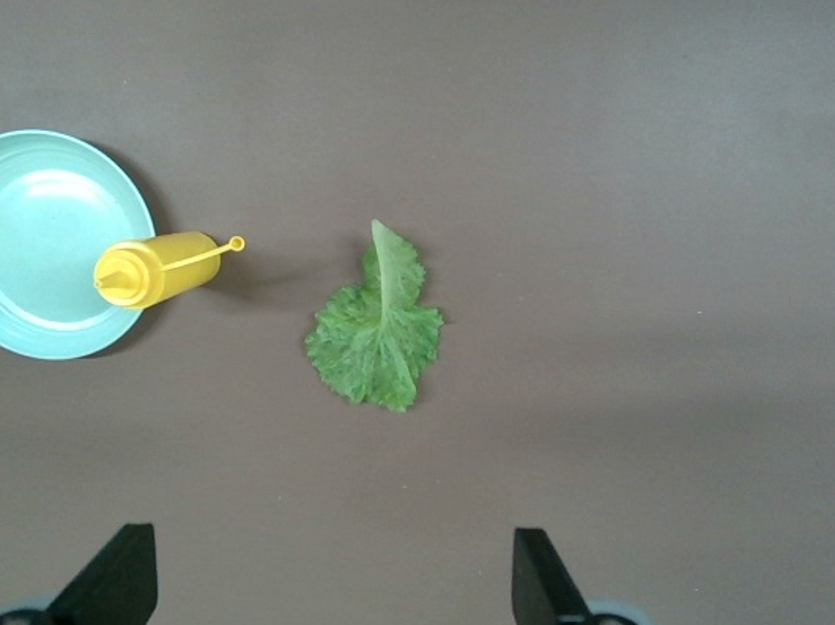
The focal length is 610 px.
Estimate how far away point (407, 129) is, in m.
0.52
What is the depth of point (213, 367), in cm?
57.0
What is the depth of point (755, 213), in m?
0.53
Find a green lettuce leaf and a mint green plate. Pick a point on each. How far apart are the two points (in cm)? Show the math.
Green lettuce leaf: at (378, 334), depth ≈ 54.6 cm
Mint green plate: at (30, 240), depth ≈ 54.1 cm
Difference in the image plane ≈ 32.2 cm
Depth difference = 54.6 − 54.1 = 0.5 cm
Straight-line distance = √(difference in the image plane² + depth difference²) = √(32.2² + 0.5²) = 32.2 cm
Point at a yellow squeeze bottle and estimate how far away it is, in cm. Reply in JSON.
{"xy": [155, 271], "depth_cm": 40.7}
